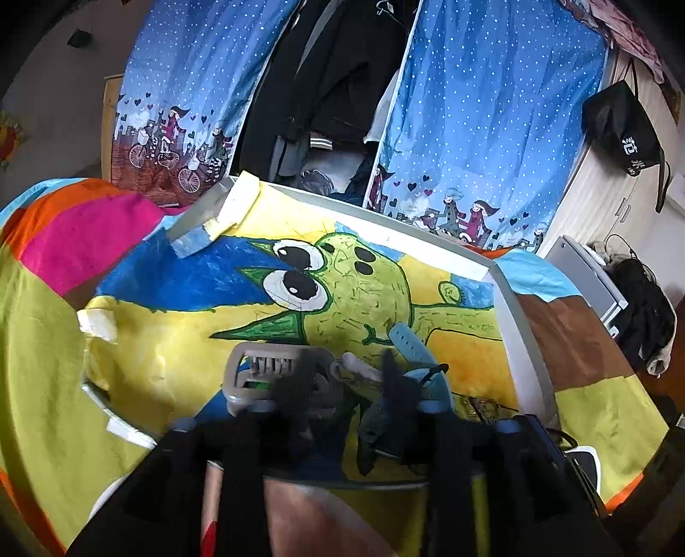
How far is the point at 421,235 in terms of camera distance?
289 mm

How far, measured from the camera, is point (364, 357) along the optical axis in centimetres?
19.0

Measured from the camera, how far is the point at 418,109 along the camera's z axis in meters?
0.566

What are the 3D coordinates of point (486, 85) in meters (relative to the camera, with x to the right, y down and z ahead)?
(0.411, -0.584, 0.500)

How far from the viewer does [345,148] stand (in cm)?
84.0

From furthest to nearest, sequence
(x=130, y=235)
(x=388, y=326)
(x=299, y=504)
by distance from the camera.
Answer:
1. (x=130, y=235)
2. (x=388, y=326)
3. (x=299, y=504)

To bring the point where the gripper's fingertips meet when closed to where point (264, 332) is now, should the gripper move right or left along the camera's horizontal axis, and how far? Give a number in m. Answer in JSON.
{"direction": "left", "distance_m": 0.056}

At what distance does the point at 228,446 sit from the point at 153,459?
25mm

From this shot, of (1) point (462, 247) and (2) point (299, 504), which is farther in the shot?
(1) point (462, 247)

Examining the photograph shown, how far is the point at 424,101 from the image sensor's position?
1.805 ft

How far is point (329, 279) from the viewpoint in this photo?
0.236 metres

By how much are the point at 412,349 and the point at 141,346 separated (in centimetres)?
18.9

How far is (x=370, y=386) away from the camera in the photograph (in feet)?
0.452

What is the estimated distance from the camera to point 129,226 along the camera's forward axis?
269mm

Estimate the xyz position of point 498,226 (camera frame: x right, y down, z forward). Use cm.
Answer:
(48.0, -19.5, 69.8)

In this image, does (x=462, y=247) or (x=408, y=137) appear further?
(x=408, y=137)

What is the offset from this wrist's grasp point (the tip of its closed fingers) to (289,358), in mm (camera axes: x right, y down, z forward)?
(-29, 2, 5)

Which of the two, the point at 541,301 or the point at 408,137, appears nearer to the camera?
the point at 541,301

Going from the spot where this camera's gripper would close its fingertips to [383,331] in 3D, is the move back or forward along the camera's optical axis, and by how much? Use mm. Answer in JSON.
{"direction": "forward", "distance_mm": 83}

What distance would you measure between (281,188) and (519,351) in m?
0.312

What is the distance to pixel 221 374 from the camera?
0.478ft

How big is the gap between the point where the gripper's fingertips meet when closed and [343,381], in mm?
16

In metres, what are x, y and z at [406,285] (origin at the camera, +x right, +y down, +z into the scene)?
(0.064, -0.003, 0.264)

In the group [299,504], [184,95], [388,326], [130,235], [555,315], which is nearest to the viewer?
[299,504]

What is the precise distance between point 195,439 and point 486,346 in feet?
0.875

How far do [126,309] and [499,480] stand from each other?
0.630 feet

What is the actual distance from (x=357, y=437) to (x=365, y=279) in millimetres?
151
